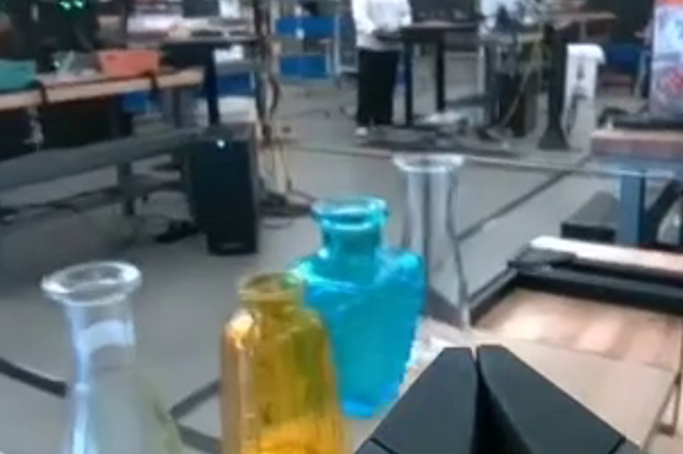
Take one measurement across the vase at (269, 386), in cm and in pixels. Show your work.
Actual span ~ 5.6 cm
Opposite edges: (223, 389), (334, 382)
Span in the image = sqrt((334 - 223)**2 + (389 - 382)**2) = 111 px
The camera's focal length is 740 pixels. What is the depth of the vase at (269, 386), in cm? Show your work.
Distance from the camera = focal length * actual span / span in the image = 740 * 5.6 / 111 = 37.3 cm
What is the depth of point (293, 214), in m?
4.089
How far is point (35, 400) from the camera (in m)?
2.258
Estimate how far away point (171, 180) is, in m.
3.949
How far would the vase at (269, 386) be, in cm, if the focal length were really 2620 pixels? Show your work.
Distance from the camera = focal length * actual span / span in the image = 2620 * 5.6 / 111 = 132.2 cm
